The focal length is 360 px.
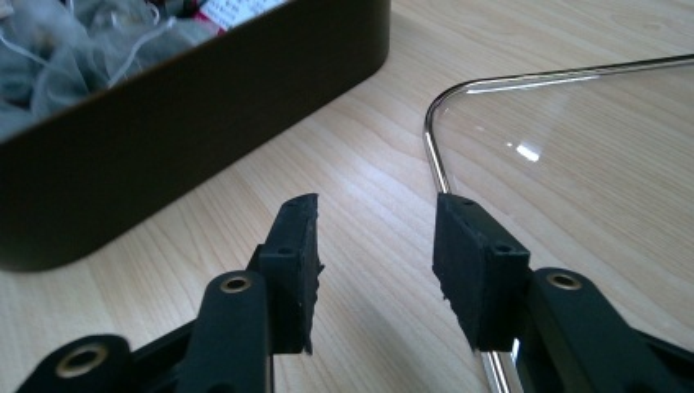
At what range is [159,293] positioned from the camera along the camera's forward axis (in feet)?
0.483

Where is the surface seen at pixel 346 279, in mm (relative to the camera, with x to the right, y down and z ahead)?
(0, 34, 145)

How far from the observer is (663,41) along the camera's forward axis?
0.708ft

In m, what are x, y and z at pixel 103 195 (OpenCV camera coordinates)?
(-0.099, 0.000, 0.145)

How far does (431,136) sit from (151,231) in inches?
5.63

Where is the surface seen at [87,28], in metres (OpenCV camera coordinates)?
(-0.122, -0.079, 0.167)

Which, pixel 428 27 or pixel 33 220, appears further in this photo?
pixel 428 27

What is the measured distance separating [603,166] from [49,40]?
0.260 meters

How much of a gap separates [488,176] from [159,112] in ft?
0.478

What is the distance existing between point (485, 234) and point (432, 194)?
0.092m

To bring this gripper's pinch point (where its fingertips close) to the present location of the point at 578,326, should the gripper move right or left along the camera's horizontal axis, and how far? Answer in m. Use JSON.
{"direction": "right", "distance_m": 0.027}

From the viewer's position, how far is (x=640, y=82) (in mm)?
197

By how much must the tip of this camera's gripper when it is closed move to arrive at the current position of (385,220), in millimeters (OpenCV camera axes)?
(9, 4, 47)

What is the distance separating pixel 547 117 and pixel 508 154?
0.037m

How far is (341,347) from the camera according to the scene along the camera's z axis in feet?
0.426

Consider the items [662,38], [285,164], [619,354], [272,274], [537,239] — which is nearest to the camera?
[619,354]

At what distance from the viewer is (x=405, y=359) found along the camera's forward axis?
126 millimetres

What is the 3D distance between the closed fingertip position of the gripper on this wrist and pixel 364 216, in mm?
49

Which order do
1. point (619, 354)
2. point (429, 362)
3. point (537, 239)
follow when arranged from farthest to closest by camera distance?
1. point (537, 239)
2. point (429, 362)
3. point (619, 354)

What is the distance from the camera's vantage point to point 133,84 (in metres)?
0.126

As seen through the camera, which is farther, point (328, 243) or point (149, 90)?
point (328, 243)

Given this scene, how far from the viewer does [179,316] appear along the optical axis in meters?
0.141

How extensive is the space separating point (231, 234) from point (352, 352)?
74 millimetres

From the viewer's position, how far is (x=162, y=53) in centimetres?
15.1

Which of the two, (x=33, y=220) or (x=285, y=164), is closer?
(x=33, y=220)

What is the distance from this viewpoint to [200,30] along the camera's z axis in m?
0.157

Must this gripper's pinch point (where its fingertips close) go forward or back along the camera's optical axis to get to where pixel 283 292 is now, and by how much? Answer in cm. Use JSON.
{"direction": "back", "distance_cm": 4.1}
